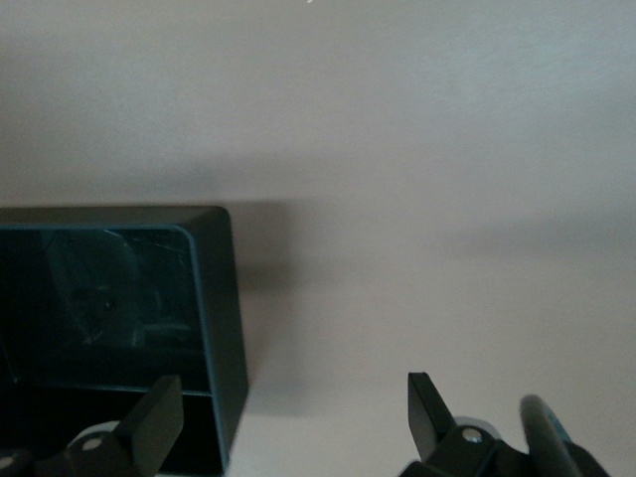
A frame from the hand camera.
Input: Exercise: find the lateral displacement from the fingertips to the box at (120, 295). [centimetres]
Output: The off-center distance of the box at (120, 295) from the gripper centerline is 19.3 centimetres to the left.
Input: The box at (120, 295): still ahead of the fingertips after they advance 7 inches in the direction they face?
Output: Yep
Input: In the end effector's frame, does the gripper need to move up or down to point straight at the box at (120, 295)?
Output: In the gripper's own frame, the vertical direction toward the box at (120, 295) is down.
